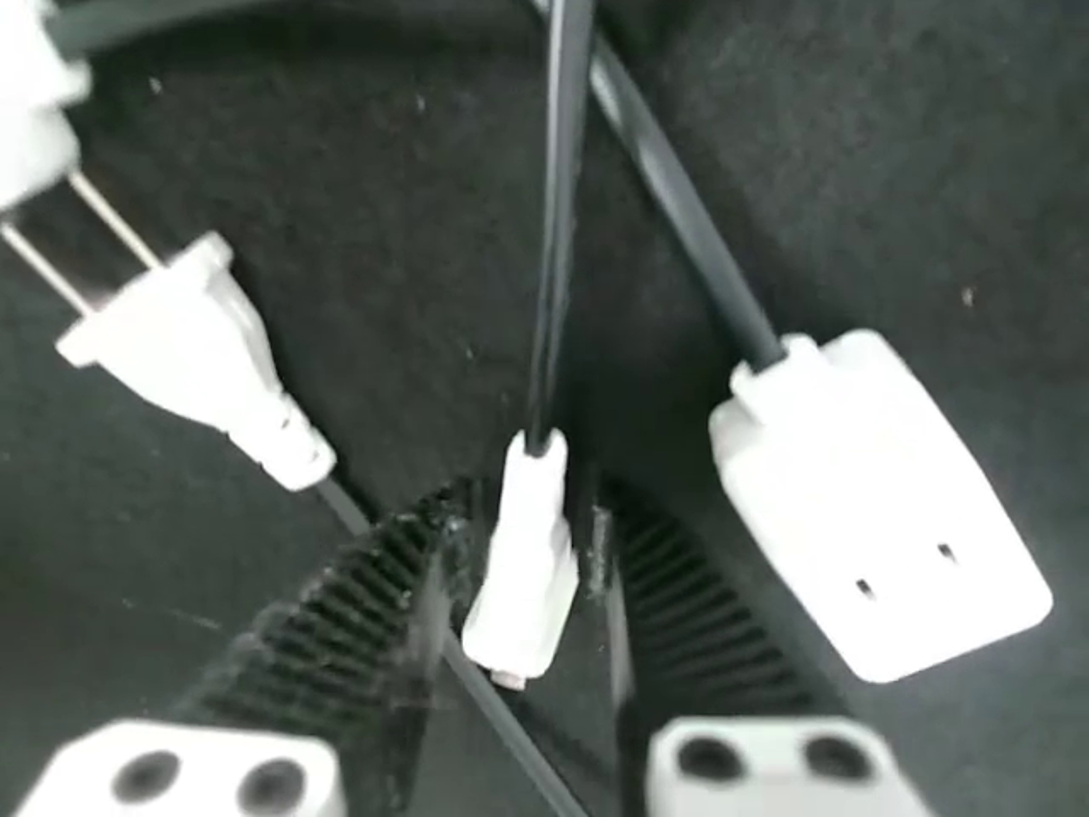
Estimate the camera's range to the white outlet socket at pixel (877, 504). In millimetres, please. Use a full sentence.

The z-distance from the camera to the white outlet socket at pixel (877, 504) is 103 mm.

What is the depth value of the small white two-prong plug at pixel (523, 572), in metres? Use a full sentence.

The estimated depth of the small white two-prong plug at pixel (523, 572) from the camera is 0.115 m.

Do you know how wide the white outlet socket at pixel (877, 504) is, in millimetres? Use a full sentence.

The white outlet socket at pixel (877, 504) has a width of 30 mm.

